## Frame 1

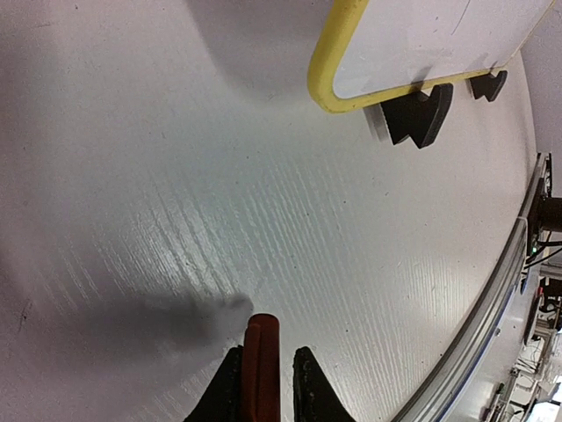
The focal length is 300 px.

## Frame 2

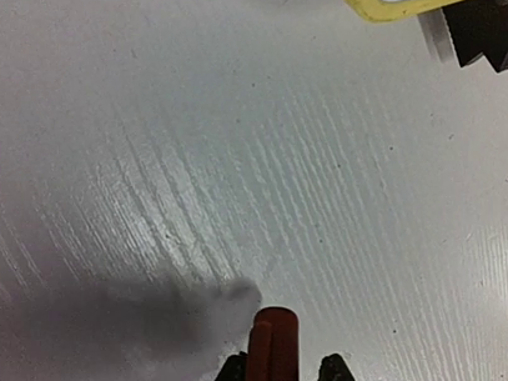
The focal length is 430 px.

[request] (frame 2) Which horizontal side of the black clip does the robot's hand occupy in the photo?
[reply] left
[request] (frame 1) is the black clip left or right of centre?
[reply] right
